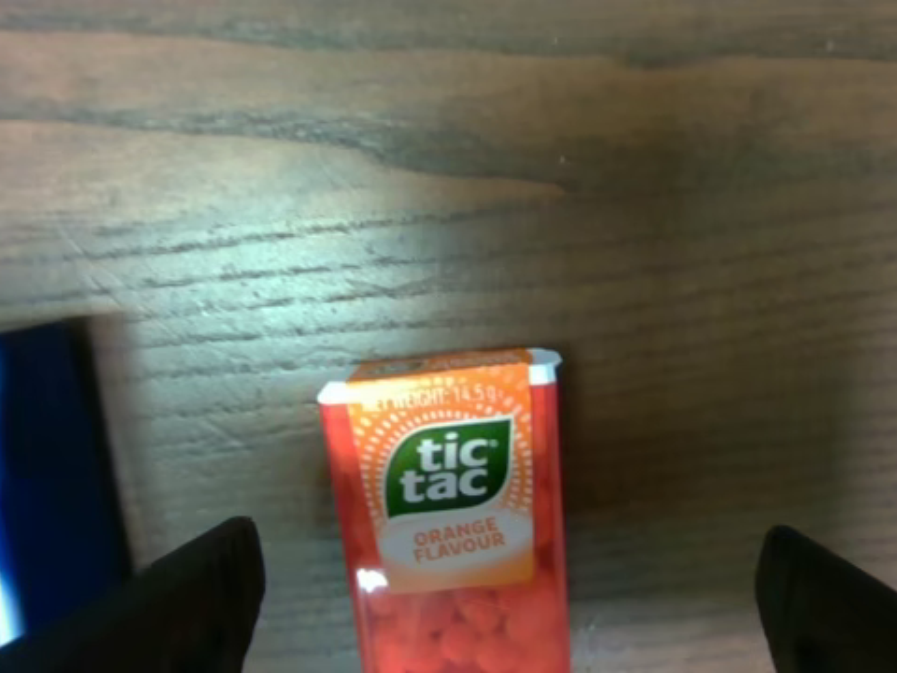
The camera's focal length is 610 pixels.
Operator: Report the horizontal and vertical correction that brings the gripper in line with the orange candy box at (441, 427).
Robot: 1.0 cm to the left and 1.8 cm up
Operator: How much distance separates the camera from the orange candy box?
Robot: Approximately 9.9 cm
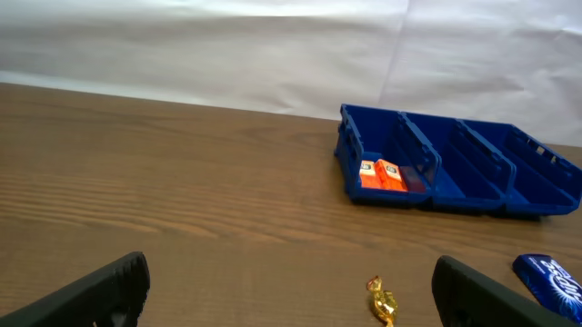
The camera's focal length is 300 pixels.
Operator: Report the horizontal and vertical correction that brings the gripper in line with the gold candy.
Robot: 8.5 cm to the right and 15.4 cm down
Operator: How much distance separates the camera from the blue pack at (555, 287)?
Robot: Approximately 28.2 cm
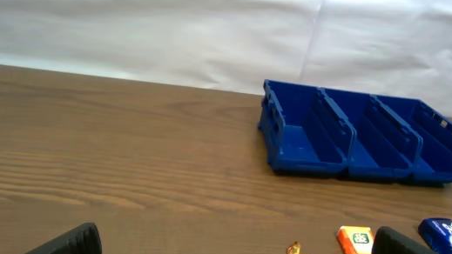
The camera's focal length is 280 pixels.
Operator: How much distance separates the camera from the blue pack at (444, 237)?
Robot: Approximately 30.9 cm
